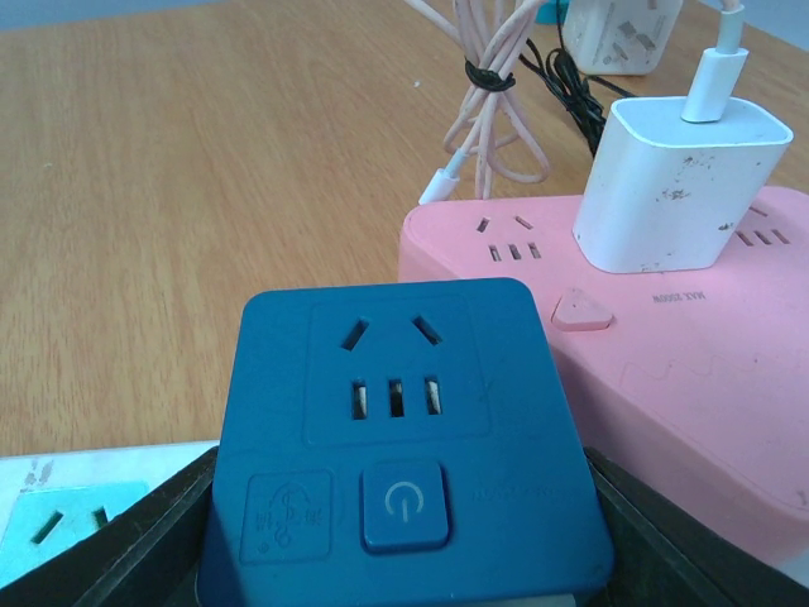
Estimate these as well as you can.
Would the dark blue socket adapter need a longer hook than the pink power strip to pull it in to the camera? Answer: no
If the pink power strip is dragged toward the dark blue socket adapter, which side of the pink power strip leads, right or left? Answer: left
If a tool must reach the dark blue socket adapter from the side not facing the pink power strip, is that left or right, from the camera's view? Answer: left
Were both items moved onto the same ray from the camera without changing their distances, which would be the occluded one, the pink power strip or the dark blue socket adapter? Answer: the pink power strip
